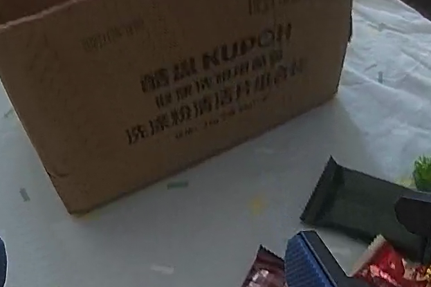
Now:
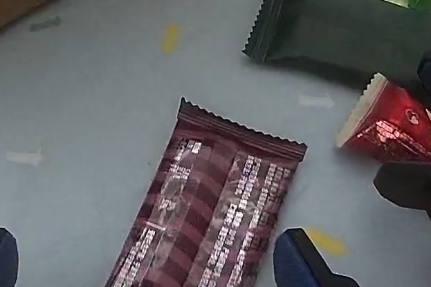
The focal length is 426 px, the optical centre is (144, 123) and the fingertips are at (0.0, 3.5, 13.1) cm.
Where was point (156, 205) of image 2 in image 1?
out of view
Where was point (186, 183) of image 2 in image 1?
out of view
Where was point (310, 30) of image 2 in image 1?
[343, 206]
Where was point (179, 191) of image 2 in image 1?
out of view
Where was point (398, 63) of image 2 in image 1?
[394, 228]
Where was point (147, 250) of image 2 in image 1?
out of view
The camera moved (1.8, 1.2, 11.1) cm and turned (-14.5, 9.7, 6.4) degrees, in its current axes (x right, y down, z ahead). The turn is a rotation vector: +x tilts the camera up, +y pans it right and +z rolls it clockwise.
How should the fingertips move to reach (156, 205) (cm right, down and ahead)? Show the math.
Match in image 1: out of view, so can't triangulate
Depth ≈ 13.2 cm
Right of the camera = (x − centre x) × depth ÷ focal length = (156 − 144) × 13.2 ÷ 426 = 0.4 cm
Down from the camera = (y − centre y) × depth ÷ focal length = (205 − 123) × 13.2 ÷ 426 = 2.5 cm
Offset = (right, down, depth) − fingertips = (0.4, 2.5, 13.2) − (0.0, 3.5, 13.1) = (0.4, -1.0, 0.1) cm
Between the fingers? yes
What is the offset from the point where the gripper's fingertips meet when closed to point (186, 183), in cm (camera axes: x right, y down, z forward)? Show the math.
Match in image 1: out of view, so can't triangulate
Depth ≈ 13.3 cm
Right of the camera = (x − centre x) × depth ÷ focal length = (186 − 144) × 13.3 ÷ 426 = 1.3 cm
Down from the camera = (y − centre y) × depth ÷ focal length = (183 − 123) × 13.3 ÷ 426 = 1.9 cm
Offset = (right, down, depth) − fingertips = (1.3, 1.9, 13.3) − (0.0, 3.5, 13.1) = (1.3, -1.6, 0.2) cm
Between the fingers? maybe
